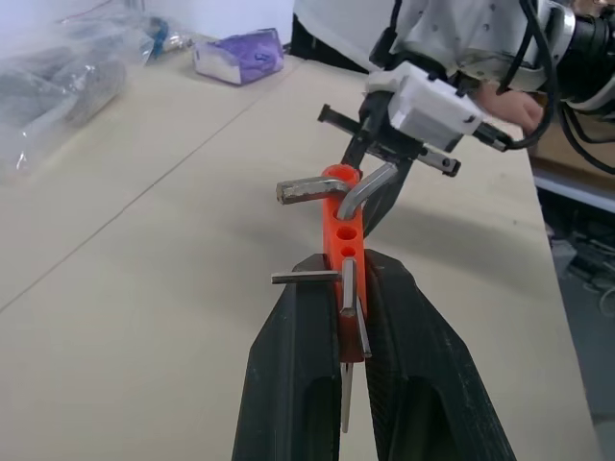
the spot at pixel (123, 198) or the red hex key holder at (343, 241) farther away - The spot at pixel (123, 198).
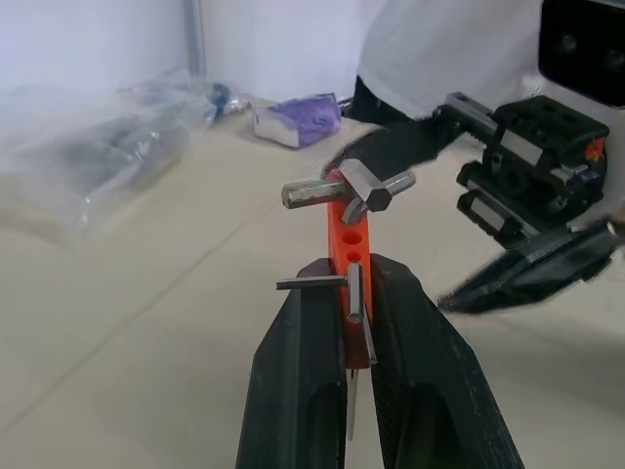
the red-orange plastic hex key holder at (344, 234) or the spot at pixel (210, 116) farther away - The spot at pixel (210, 116).
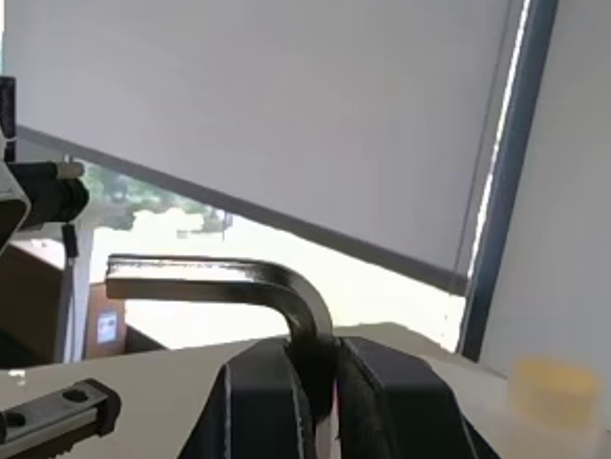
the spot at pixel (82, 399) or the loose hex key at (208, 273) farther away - The spot at pixel (82, 399).
